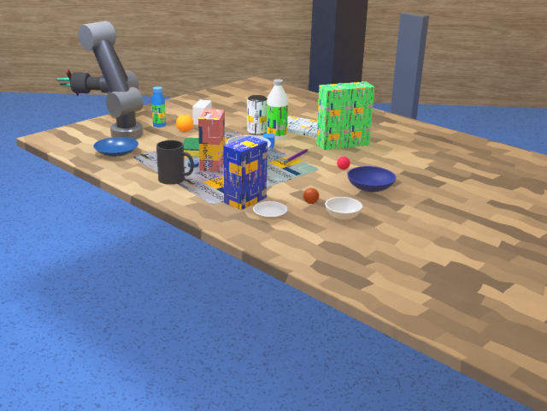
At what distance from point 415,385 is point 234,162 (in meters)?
0.917

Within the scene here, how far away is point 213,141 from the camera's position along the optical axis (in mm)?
1913

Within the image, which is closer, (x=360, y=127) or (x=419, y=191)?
(x=419, y=191)

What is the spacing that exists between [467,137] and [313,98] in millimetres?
659

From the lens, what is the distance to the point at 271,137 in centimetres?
212.3

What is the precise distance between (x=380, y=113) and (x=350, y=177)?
680mm

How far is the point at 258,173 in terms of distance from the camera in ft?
5.704

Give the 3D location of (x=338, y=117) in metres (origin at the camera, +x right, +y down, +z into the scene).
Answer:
(0.204, -0.277, 2.100)

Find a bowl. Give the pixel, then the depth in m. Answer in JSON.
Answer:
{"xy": [115, 145], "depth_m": 2.108}

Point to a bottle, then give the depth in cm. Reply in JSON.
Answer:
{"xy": [277, 111], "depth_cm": 216.1}

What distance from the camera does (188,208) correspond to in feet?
5.688

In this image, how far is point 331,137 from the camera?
2.123 m

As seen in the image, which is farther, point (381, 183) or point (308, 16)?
point (308, 16)

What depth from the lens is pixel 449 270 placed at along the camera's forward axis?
1486 millimetres

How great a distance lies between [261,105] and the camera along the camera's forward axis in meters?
2.199

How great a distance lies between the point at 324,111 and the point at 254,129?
0.272m

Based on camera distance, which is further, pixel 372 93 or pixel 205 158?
pixel 372 93

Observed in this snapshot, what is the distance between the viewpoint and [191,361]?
2.109 meters

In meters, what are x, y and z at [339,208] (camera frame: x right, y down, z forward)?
(0.173, 0.008, 1.736)
